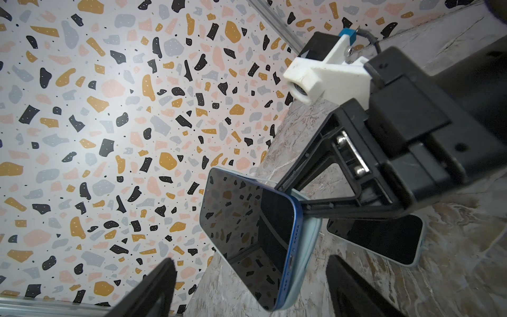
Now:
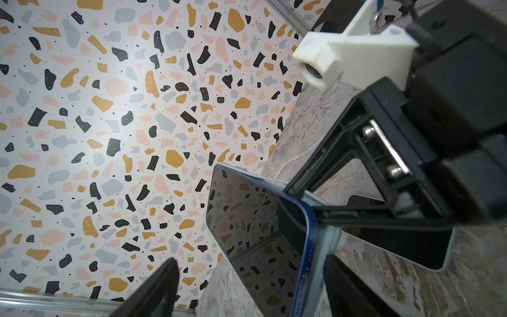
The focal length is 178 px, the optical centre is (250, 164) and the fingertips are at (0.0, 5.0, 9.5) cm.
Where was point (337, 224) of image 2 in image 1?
[318, 215]
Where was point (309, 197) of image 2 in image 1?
[296, 194]
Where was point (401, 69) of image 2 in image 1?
[366, 92]
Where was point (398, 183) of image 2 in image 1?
[362, 179]
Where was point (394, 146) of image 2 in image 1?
[358, 151]
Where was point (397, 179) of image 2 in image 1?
[361, 176]
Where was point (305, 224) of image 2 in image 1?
[292, 214]
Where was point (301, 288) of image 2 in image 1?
[288, 267]
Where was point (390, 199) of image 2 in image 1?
[357, 189]
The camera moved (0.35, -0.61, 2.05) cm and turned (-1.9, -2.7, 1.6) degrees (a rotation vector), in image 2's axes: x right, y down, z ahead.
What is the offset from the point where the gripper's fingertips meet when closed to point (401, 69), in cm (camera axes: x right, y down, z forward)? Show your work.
In image 1: (366, 92)
Lens distortion: small
Without the rotation = (366, 92) rotated by (1.9, 2.7, -1.6) degrees = (378, 79)
Shift in x = 378 - 401 = -23 px
Pixels from centre = 378 - 250 = 128 px
Depth = (focal length * move right - pixels from centre * move ahead) / shift = (178 * 0.35 - 128 * 2.05) / (-23) = (62.3 - 262.4) / (-23) = -200.1 / (-23) = 8.7 cm
Right of the camera ~ 7.4 cm
Down from the camera ~ -4.4 cm
Offset = (right, down, depth) - fingertips = (7.4, -4.4, 8.7) - (0.0, 5.0, 9.5) = (7.4, -9.4, -0.8) cm
Would closing now pinch that exact spot? no
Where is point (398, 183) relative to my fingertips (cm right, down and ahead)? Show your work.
In image 1: (362, 179)
Lens distortion: small
Without the rotation = (362, 179) rotated by (1.9, 2.7, -1.6) degrees = (374, 170)
Shift in x = 374 - 398 = -24 px
Pixels from centre = 374 - 250 = 124 px
Depth = (focal length * move right - pixels from centre * move ahead) / shift = (178 * 0.35 - 124 * 2.05) / (-24) = (62.3 - 254.2) / (-24) = -191.9 / (-24) = 8.0 cm
Right of the camera = (x - centre x) * depth / focal length = (398 - 250) * 8.0 / 178 = 6.7 cm
Down from the camera = (y - centre y) * depth / focal length = (183 - 164) * 8.0 / 178 = 0.9 cm
Offset = (right, down, depth) - fingertips = (6.7, 0.9, 8.0) - (0.0, 5.0, 9.5) = (6.7, -4.1, -1.5) cm
Would closing now pinch that exact spot? no
